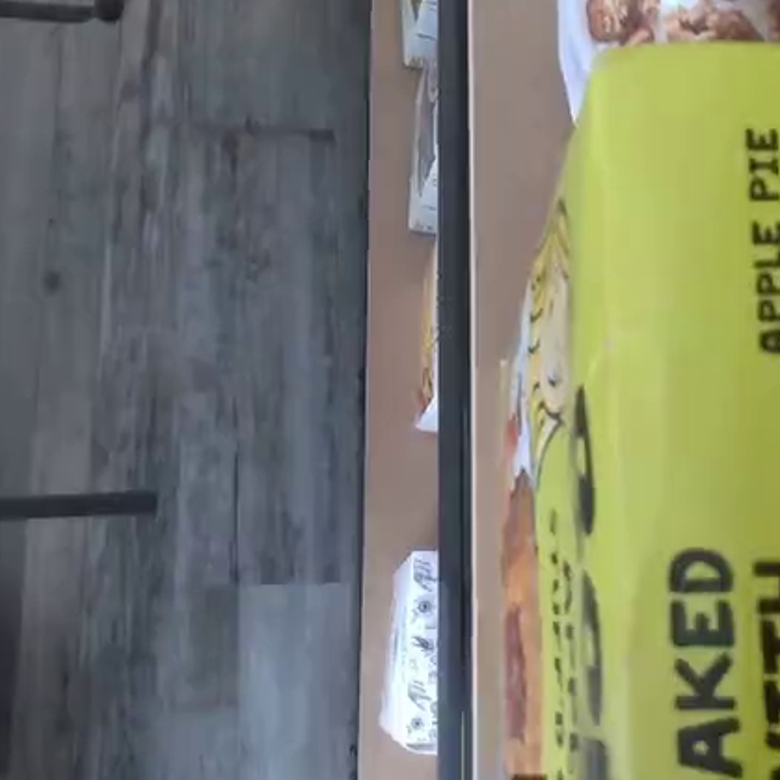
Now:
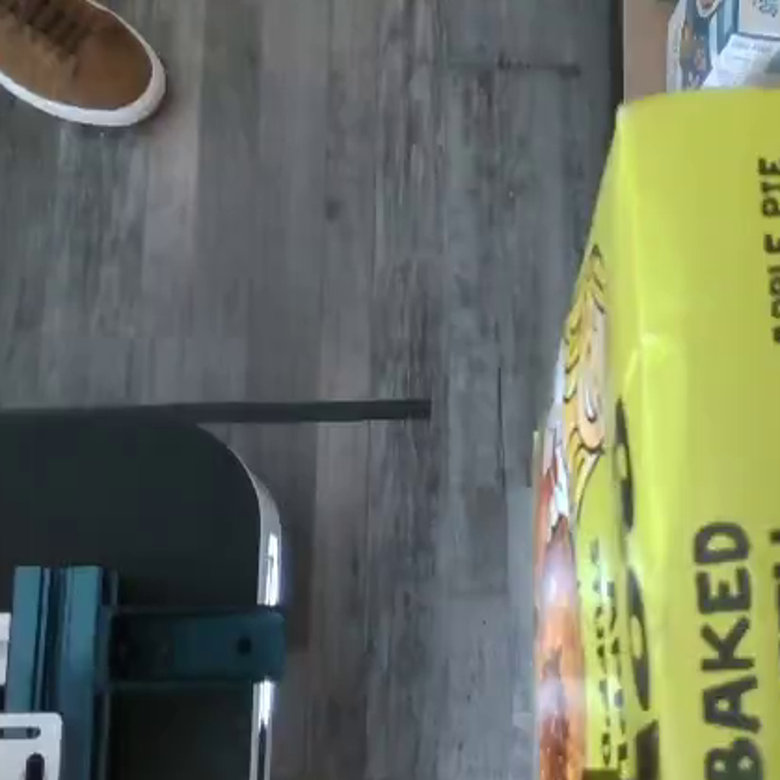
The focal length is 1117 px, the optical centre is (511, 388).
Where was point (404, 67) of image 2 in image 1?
[140, 128]
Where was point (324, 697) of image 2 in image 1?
out of view
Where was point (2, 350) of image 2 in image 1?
out of view
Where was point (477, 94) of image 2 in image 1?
[220, 158]
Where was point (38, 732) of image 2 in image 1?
out of view
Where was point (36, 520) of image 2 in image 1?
out of view
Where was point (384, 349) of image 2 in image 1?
[106, 436]
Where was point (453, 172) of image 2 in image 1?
[191, 242]
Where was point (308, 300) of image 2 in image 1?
[21, 383]
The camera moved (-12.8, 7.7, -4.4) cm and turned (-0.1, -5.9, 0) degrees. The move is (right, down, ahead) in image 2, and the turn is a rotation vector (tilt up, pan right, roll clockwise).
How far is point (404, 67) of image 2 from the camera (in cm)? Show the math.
Same point in image 1: (140, 128)
Lens distortion: small
Corrected for the turn = (140, 128) rotated by (0.1, 5.9, 0) degrees = (264, 133)
Shift in x = 264 − 404 = -140 px
Pixels from centre = 264 − 511 = -247 px
Depth = (focal length × move right − pixels from centre × move ahead) ÷ shift = (1117 × (-12.8) − (-247) × (-4.4)) ÷ (-140) = (-14297.6 − 1086.8) ÷ (-140) = -15384.4 ÷ (-140) = 109.9 cm
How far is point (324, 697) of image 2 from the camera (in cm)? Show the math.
Same point in image 1: out of view, so can't triangulate
Estimated depth ≈ 97.0 cm
